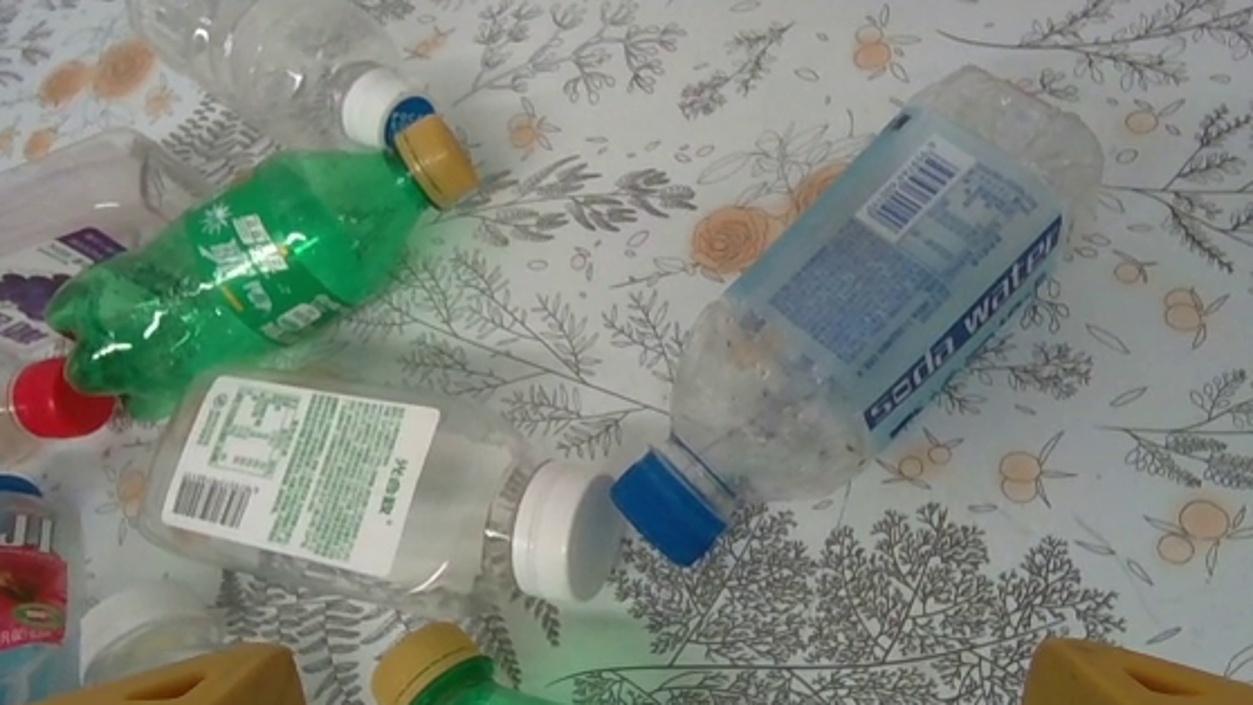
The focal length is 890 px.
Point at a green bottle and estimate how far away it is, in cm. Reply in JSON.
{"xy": [299, 241], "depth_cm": 30.0}
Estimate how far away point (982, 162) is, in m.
0.235
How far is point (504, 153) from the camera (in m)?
0.357
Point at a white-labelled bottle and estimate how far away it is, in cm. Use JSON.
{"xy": [937, 232], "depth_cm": 23.3}
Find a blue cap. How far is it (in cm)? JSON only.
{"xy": [652, 495], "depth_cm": 24.1}
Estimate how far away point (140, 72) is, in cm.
45.1
